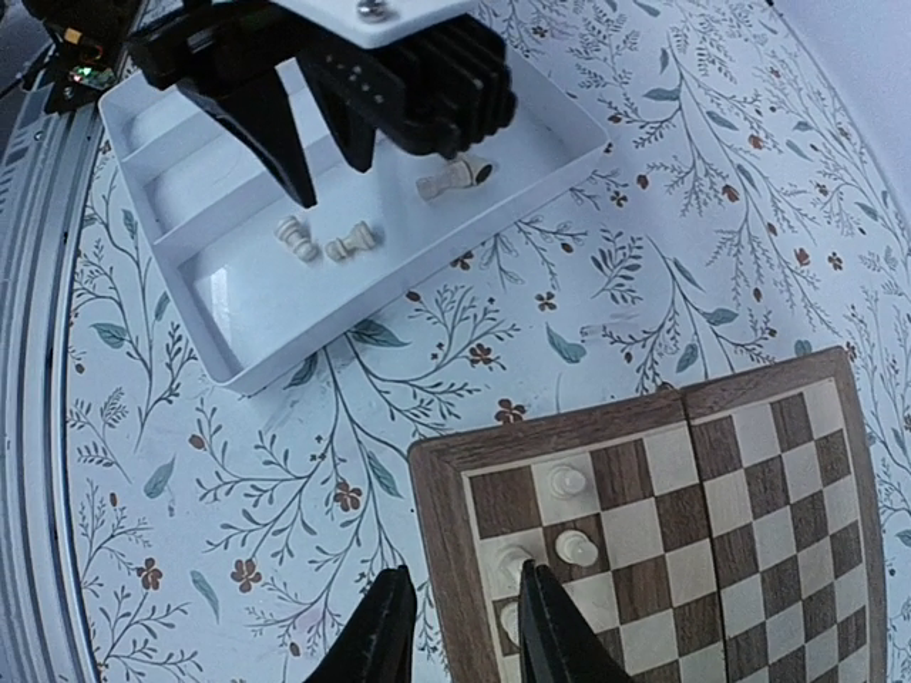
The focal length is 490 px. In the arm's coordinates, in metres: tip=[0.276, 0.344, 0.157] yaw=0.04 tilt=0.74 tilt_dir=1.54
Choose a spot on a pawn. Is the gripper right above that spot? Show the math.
Pawn: pixel (359, 241)
Going straight down, the gripper lands at: (447, 530)
Offset right in the image ≈ -0.049 m
Offset up in the image ≈ 0.159 m
Image right, in the arm's axes = (cos(yaw), sin(yaw)) = (cos(0.04), sin(0.04)) = (0.999, 0.040)
Image up, in the arm's axes = (-sin(yaw), cos(yaw)) = (-0.040, 0.999)
Move = offset right × image right + offset up × image up = -0.049 × (0.999, 0.040) + 0.159 × (-0.040, 0.999) = (-0.055, 0.157) m
New position = tip + move = (0.276, 0.344) + (-0.055, 0.157) = (0.221, 0.501) m
Length of the move = √((-0.055)² + 0.157²) = 0.166 m
Lined up (within 0.02 m)? 0.166 ≥ 0.02, so no
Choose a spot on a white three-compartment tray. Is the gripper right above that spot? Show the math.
White three-compartment tray: pixel (258, 309)
Going straight down, the gripper lands at: (447, 530)
Offset right in the image ≈ -0.106 m
Offset up in the image ≈ 0.117 m
Image right, in the arm's axes = (cos(yaw), sin(yaw)) = (cos(0.04), sin(0.04)) = (0.999, 0.040)
Image up, in the arm's axes = (-sin(yaw), cos(yaw)) = (-0.040, 0.999)
Move = offset right × image right + offset up × image up = -0.106 × (0.999, 0.040) + 0.117 × (-0.040, 0.999) = (-0.111, 0.113) m
New position = tip + move = (0.276, 0.344) + (-0.111, 0.113) = (0.165, 0.457) m
Length of the move = √((-0.111)² + 0.113²) = 0.158 m
Lined up (within 0.02 m)? 0.158 ≥ 0.02, so no
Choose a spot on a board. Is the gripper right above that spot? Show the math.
Board: pixel (726, 508)
Going straight down, the gripper lands at: (447, 530)
Offset right in the image ≈ 0.147 m
Offset up in the image ≈ -0.003 m
Image right, in the arm's axes = (cos(yaw), sin(yaw)) = (cos(0.04), sin(0.04)) = (0.999, 0.040)
Image up, in the arm's axes = (-sin(yaw), cos(yaw)) = (-0.040, 0.999)
Move = offset right × image right + offset up × image up = 0.147 × (0.999, 0.040) + (-0.003) × (-0.040, 0.999) = (0.147, 0.003) m
New position = tip + move = (0.276, 0.344) + (0.147, 0.003) = (0.423, 0.347) m
Length of the move = √(0.147² + 0.003²) = 0.147 m
Lined up (within 0.02 m)? 0.147 ≥ 0.02, so no
